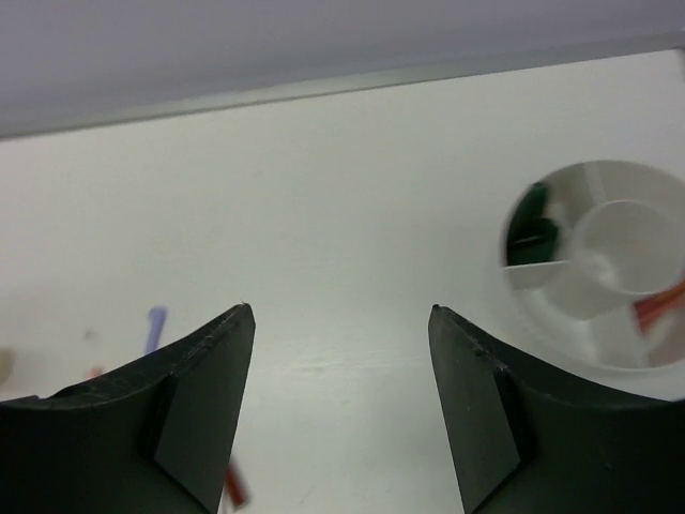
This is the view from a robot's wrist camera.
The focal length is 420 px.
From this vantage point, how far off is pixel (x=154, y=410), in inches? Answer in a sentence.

Pixel (x=154, y=410) lies at roughly 2.9 in from the camera.

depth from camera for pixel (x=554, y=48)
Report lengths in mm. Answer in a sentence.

The depth of pixel (x=554, y=48) is 433 mm.

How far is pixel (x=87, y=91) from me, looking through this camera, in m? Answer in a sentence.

Relative to the camera, pixel (x=87, y=91) sits at a depth of 0.530 m.

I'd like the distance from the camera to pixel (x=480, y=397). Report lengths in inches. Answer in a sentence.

Along the camera's viewing axis, pixel (x=480, y=397) is 3.6 in out.

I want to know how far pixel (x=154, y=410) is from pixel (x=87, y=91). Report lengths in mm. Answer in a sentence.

The direct distance between pixel (x=154, y=410) and pixel (x=87, y=91) works out to 588 mm.

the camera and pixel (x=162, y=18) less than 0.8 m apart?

Yes

